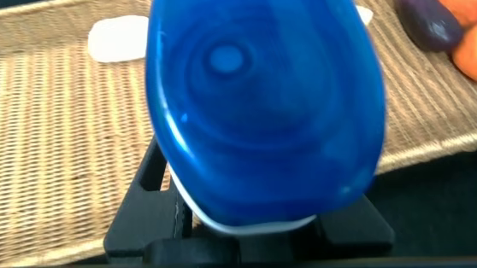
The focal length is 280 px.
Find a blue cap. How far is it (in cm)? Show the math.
Position in the image: (267, 89)
Opposite edges: (146, 93), (385, 93)
Size in the image = 385 − 146 = 239 px
Physical size ≈ 5.1 cm
Depth = focal length × physical size ÷ size in the image = 280 × 5.1 ÷ 239 = 6.0 cm
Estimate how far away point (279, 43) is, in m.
0.06
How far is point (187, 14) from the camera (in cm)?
6.4
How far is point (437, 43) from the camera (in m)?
0.34
